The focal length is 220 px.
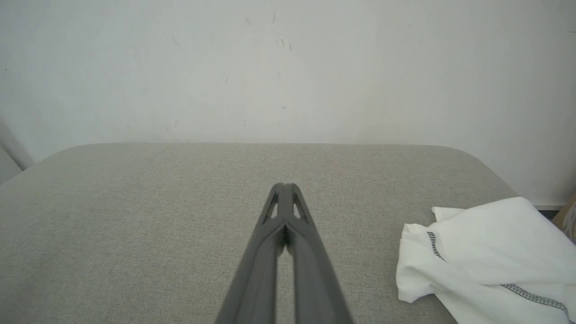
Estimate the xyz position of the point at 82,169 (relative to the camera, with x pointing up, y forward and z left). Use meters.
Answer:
(-0.017, 0.466, 0.442)

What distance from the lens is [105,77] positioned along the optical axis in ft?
2.108

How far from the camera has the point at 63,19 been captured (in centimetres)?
55.9

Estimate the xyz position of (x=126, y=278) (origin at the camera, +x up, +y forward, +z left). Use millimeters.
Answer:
(-136, 252, 186)

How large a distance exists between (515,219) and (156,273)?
418mm

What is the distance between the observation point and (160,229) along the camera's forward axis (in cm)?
30.3

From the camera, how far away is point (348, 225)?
0.298 meters

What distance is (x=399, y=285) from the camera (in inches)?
8.60

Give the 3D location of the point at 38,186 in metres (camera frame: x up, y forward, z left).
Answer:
(-0.051, 0.426, 0.503)

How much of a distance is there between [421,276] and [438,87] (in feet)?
1.698

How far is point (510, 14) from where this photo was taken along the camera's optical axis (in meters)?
0.448

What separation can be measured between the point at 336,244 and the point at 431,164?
0.284m

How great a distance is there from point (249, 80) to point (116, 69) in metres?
0.394

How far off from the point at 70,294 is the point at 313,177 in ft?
1.161

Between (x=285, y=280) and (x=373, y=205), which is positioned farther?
(x=373, y=205)

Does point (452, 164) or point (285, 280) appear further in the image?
point (452, 164)

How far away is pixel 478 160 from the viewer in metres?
0.458

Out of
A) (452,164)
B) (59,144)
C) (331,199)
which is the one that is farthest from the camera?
(59,144)

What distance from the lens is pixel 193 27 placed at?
1.764 feet

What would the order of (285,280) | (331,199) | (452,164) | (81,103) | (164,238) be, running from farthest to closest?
(81,103) → (452,164) → (331,199) → (164,238) → (285,280)

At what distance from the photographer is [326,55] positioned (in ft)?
1.773

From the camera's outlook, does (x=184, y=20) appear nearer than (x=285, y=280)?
No

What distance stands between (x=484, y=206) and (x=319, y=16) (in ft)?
1.571
